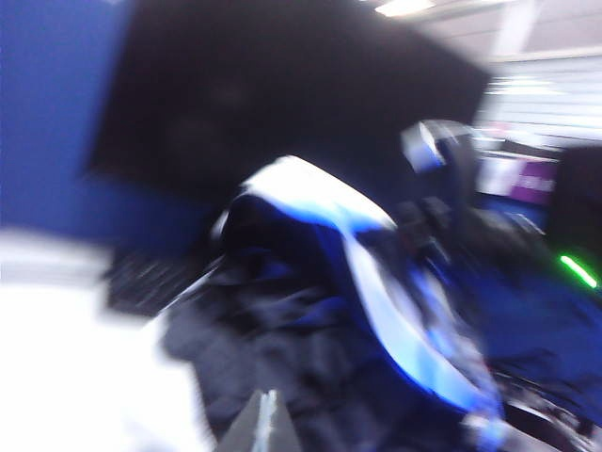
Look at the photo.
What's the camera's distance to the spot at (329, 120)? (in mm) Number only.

650

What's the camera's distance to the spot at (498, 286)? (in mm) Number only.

317

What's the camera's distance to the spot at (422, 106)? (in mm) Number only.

711

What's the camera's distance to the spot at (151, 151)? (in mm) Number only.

564

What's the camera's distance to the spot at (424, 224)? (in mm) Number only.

345

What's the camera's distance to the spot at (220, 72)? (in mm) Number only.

565

